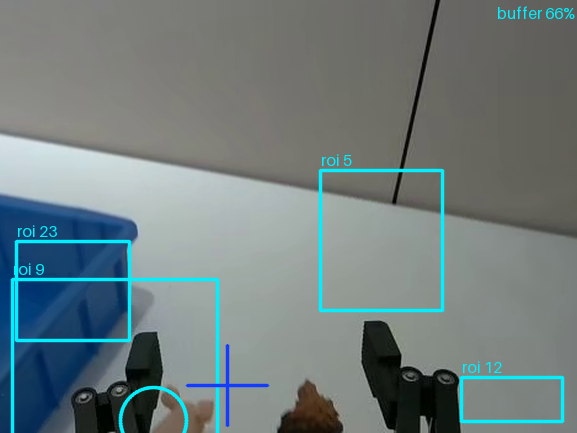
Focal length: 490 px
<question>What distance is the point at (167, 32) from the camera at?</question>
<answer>around 51.9 cm</answer>
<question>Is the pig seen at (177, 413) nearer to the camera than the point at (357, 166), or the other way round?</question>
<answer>the pig seen at (177, 413)</answer>
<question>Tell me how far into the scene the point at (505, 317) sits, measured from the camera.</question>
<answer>around 40.5 cm</answer>
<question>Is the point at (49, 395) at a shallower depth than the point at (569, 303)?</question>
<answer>yes</answer>
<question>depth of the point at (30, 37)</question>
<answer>around 55.6 cm</answer>
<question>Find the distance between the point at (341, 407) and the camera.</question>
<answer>around 31.7 cm</answer>
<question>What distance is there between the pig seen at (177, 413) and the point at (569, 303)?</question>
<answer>around 34.2 cm</answer>
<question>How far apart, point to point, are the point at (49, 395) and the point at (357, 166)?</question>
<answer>around 38.6 cm</answer>
